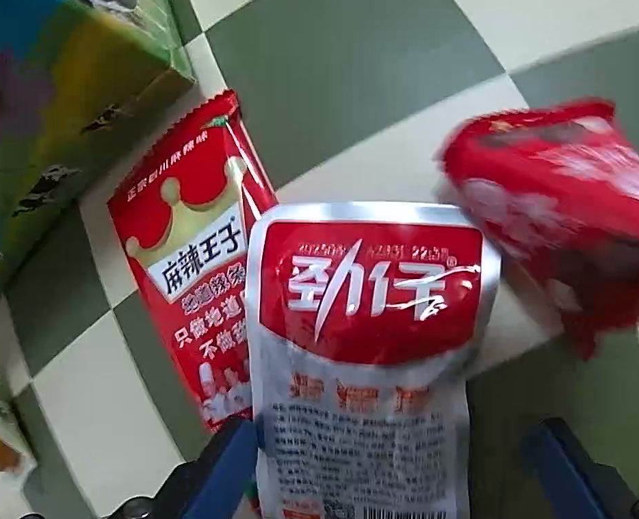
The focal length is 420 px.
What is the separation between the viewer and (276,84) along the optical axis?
13.2 centimetres

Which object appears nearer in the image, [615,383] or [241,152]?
[615,383]

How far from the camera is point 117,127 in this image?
13.5 cm

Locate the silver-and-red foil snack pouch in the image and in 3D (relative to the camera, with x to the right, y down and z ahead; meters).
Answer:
(367,392), at (0.012, 0.034, 0.105)

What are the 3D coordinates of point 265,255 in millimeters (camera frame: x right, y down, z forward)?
(-15, -1, 114)

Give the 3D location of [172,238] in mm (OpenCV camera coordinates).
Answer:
(-50, -8, 138)

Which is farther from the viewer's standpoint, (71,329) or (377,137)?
(71,329)

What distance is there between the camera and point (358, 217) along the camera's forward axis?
109 mm

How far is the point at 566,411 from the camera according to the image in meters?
0.103

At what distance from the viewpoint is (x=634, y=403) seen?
9.6 centimetres

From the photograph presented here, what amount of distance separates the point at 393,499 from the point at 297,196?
94 mm

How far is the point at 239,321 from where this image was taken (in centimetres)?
12.6

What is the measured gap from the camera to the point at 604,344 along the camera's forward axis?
0.100 meters

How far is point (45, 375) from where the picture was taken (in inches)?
6.71

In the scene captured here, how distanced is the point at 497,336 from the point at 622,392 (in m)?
0.045

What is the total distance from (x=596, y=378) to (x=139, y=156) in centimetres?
17.5

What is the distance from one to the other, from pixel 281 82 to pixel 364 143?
3.7 centimetres
